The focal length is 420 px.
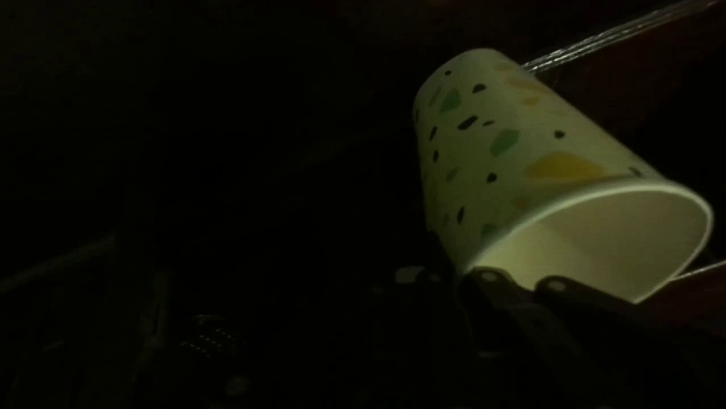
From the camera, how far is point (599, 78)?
0.253 m

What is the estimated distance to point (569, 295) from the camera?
0.374ft

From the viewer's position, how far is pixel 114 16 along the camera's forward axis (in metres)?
0.173

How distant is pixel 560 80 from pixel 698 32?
0.082 metres

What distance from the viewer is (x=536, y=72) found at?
0.240 meters

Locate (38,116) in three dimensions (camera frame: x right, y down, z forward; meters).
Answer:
(-0.156, -0.043, 0.198)

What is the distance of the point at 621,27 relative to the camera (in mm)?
230

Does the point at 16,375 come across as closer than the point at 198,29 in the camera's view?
No

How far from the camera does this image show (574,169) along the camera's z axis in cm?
13.0

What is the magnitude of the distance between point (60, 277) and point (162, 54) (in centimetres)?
18.3

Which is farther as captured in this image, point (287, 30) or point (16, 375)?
point (16, 375)

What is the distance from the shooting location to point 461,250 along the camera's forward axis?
138 millimetres

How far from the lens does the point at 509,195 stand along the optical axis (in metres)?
0.135

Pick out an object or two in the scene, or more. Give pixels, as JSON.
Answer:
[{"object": "cup", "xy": [488, 136]}]

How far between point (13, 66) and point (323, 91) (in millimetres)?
135

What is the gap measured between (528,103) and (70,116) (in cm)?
21.0

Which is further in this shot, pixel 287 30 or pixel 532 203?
pixel 287 30

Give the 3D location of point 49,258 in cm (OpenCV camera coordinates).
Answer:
(-20.6, 3.3, 27.1)
